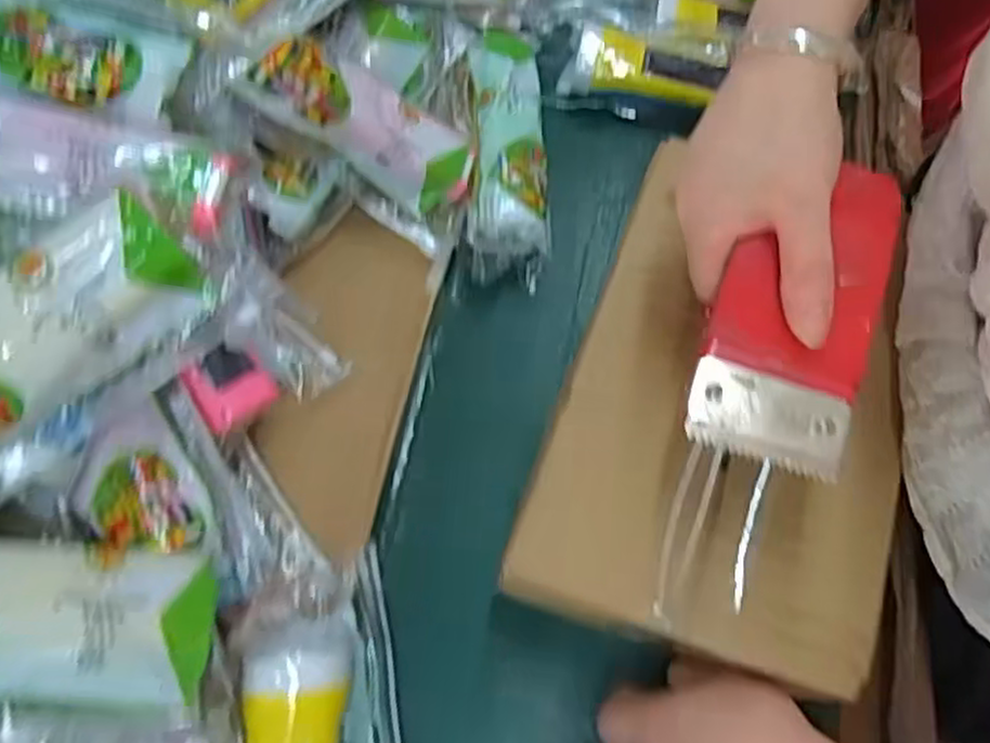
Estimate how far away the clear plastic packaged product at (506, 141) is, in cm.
55.1
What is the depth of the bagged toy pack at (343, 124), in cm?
48.7
